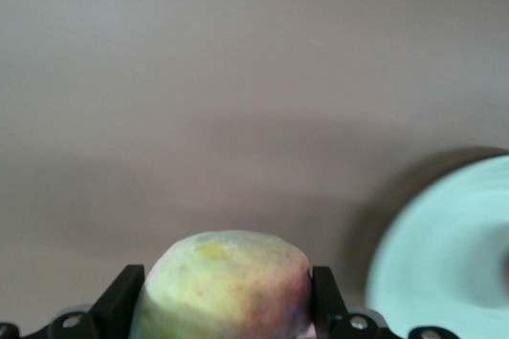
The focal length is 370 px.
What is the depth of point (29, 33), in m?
0.27
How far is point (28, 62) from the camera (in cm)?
27.8
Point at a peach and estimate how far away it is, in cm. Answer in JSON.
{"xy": [221, 303], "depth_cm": 12.1}
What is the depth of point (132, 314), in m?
0.14
